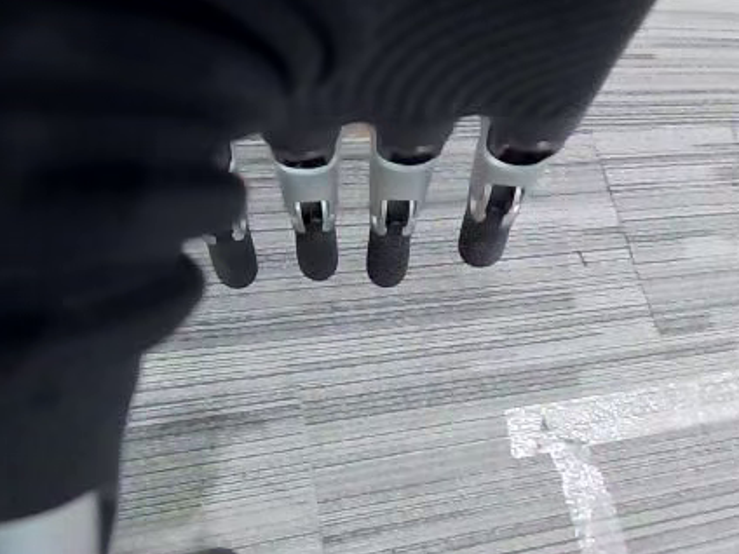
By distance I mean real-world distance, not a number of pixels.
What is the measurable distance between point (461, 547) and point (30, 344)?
60.5cm

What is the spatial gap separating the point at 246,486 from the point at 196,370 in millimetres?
132

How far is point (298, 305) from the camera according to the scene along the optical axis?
2.033ft

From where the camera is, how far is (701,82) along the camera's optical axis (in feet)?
3.16

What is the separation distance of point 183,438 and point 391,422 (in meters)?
0.22

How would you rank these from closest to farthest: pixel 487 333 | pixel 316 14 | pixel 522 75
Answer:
pixel 316 14
pixel 522 75
pixel 487 333

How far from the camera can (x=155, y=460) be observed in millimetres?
518

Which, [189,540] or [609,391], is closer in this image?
[189,540]

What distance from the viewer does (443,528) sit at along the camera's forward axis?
1.898ft

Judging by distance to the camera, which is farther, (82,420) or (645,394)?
(645,394)

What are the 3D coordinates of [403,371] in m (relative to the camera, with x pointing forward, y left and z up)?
(0.631, -0.039, -0.110)

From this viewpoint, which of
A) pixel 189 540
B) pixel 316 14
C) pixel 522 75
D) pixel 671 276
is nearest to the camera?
pixel 316 14

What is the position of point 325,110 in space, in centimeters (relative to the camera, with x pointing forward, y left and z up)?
(8.0, 0.7, 2.3)

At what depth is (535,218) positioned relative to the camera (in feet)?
2.53

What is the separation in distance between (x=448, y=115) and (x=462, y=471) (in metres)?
0.57

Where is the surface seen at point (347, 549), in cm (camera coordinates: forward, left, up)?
(54.2, 2.2, -27.9)

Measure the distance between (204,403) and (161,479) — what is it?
0.09m

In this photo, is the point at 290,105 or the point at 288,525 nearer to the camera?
the point at 290,105

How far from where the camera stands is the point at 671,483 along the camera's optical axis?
679mm

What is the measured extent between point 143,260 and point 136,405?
20.78 inches

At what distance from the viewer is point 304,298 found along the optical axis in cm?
62.5

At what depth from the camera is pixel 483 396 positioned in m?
0.65

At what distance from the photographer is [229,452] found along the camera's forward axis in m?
0.54
